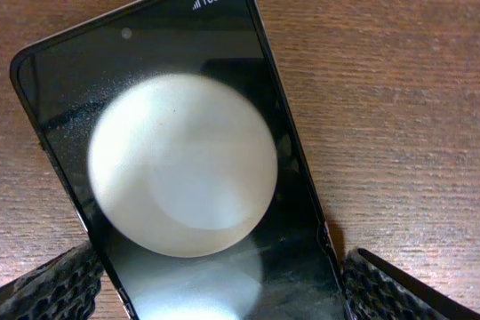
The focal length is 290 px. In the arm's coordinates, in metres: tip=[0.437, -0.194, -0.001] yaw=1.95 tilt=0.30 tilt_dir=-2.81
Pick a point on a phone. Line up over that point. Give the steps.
Phone: pixel (267, 278)
Spot straight below the gripper: (226, 262)
Gap right in the picture ~ 0.013 m
Gap up in the picture ~ -0.004 m
Picture right, in the arm's axes = (cos(yaw), sin(yaw)) = (cos(1.95), sin(1.95)) = (-0.370, 0.929)
Picture up, in the arm's axes = (-sin(yaw), cos(yaw)) = (-0.929, -0.370)
Move = gap right * picture right + gap up * picture up = 0.013 * (-0.370, 0.929) + (-0.004) * (-0.929, -0.370) = (-0.001, 0.014) m
Target = tip + move = (0.437, -0.194) + (-0.001, 0.014) = (0.436, -0.180) m
Length of the move = sqrt((-0.001)**2 + 0.014**2) = 0.014 m
Already lined up (within 0.02 m)? 0.014 < 0.02, so yes
